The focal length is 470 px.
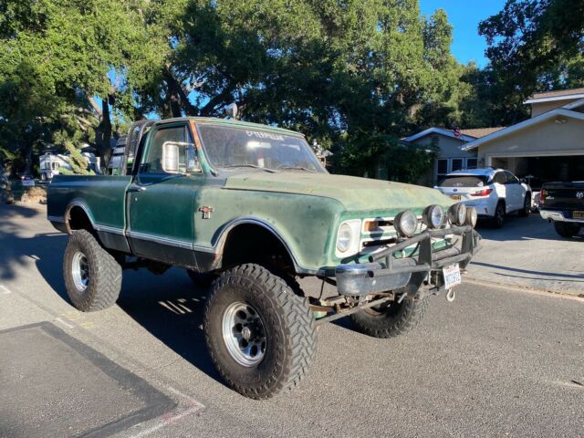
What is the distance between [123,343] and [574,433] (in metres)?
3.75

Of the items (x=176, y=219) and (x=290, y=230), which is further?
(x=176, y=219)

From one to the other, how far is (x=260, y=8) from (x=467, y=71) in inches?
960

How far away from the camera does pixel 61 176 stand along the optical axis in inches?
238

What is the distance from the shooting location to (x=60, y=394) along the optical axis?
3479 mm

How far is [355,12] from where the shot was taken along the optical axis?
24656 mm

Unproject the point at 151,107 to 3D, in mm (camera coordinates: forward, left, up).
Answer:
(19703, 5961, 4726)

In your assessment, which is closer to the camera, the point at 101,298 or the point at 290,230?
the point at 290,230

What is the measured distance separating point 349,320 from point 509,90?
44.4 ft

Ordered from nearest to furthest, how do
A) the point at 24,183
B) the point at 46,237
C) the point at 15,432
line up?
1. the point at 15,432
2. the point at 46,237
3. the point at 24,183

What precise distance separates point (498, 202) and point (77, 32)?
1417 centimetres

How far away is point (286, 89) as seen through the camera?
21250 millimetres

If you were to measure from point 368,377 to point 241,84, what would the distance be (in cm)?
1887

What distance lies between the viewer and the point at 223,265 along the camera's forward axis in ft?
12.9

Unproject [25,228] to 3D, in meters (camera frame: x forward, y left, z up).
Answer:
(13.32, 7.63, -0.27)

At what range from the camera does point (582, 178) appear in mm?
19875

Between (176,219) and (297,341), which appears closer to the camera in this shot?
(297,341)

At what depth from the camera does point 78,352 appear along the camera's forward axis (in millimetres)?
4238

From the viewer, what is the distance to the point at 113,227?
4977 mm

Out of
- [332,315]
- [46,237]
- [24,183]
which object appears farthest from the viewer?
[24,183]

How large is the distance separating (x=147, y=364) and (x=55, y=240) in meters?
8.19

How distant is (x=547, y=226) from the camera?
12.6 metres

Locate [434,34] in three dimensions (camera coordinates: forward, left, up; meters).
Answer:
(29.73, -9.11, 11.79)
